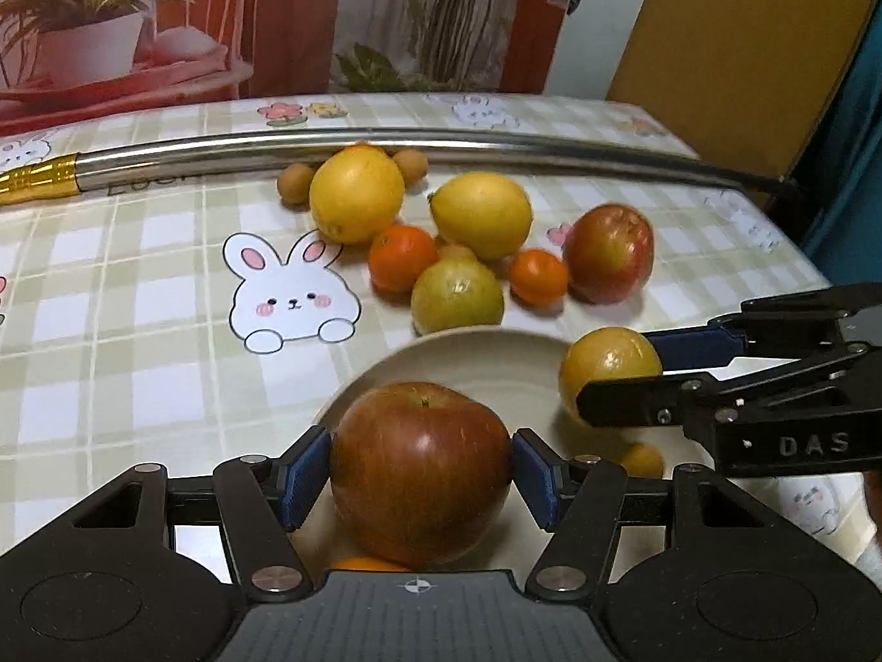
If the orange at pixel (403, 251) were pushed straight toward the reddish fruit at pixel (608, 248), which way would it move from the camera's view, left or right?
right
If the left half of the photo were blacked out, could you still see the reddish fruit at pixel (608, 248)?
yes
